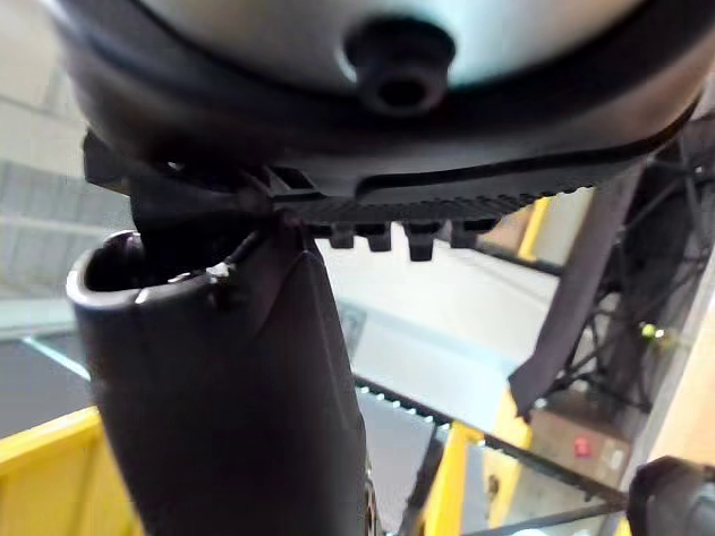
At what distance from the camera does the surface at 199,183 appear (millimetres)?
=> From where the picture was taken, the surface at 199,183 is about 64 millimetres away.
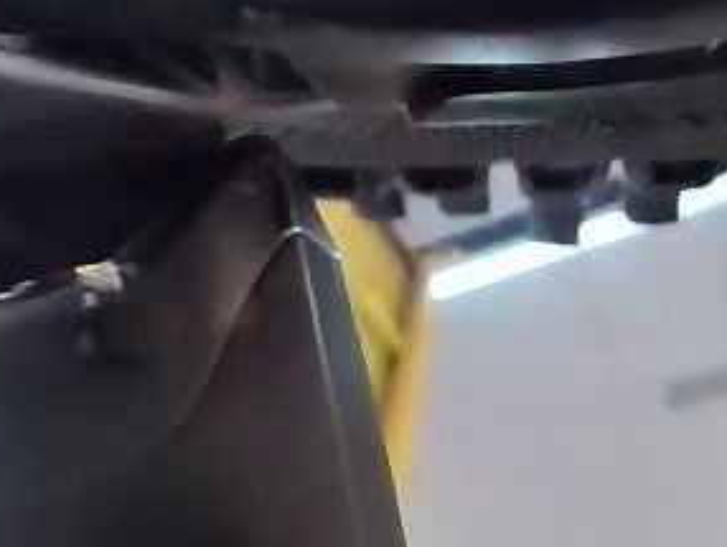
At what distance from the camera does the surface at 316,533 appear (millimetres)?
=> From where the picture was taken, the surface at 316,533 is about 73 millimetres away.
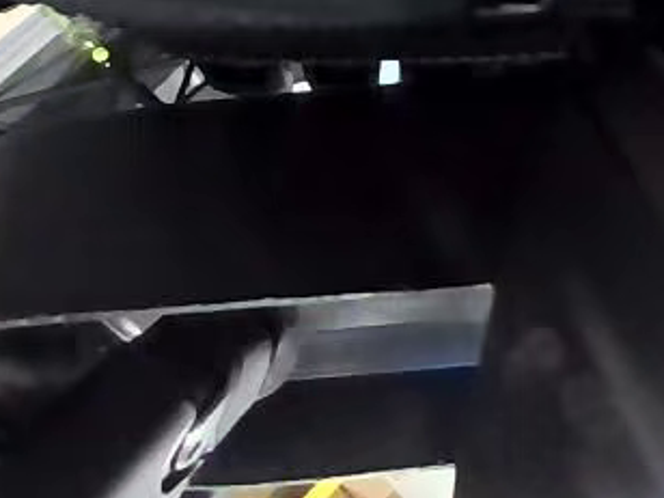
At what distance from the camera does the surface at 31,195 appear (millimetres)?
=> From where the picture was taken, the surface at 31,195 is about 83 millimetres away.
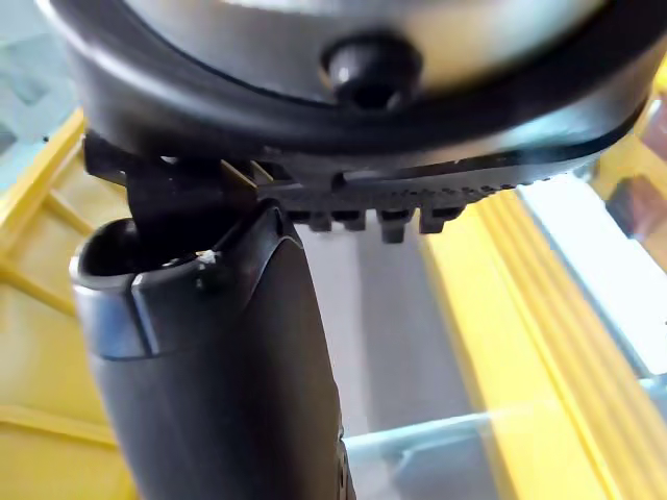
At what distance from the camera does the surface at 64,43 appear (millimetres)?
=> From where the picture was taken, the surface at 64,43 is about 49 millimetres away.
